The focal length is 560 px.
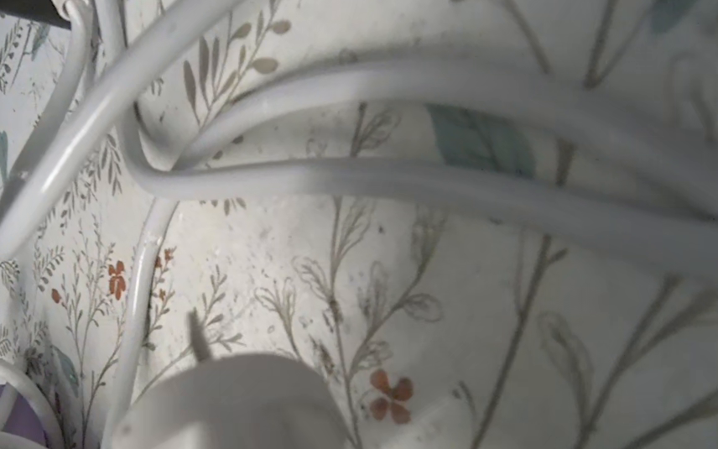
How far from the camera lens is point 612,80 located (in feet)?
0.320

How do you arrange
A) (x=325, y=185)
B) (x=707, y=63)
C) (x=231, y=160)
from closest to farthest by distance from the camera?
(x=707, y=63) < (x=325, y=185) < (x=231, y=160)

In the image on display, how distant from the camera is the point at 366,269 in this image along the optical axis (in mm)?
127

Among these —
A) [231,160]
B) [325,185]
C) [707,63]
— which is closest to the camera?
[707,63]

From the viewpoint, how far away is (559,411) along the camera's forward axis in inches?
3.96

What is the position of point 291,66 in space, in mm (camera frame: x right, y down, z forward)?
(-17, -34, 142)

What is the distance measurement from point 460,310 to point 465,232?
0.014 m

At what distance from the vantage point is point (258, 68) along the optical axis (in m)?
0.149

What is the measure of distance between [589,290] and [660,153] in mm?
21

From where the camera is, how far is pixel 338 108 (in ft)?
0.435

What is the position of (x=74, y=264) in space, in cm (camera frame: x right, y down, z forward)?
(-12.3, 1.5, 22.7)

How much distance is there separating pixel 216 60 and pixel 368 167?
0.064 meters

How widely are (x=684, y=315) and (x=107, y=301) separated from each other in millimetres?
188

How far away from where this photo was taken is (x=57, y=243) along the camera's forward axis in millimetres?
238

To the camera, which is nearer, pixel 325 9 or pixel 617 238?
pixel 617 238

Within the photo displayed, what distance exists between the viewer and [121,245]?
0.199 metres

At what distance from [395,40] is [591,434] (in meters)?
0.078

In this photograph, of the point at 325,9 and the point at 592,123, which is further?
the point at 325,9

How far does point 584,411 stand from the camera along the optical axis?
0.098m

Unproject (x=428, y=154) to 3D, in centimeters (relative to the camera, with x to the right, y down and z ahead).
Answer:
(1.2, -1.2, 11.8)

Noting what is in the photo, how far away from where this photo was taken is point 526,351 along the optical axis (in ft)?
0.342

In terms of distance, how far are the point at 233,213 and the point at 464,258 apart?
7.2 centimetres

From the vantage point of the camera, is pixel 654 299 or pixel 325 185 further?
pixel 325 185
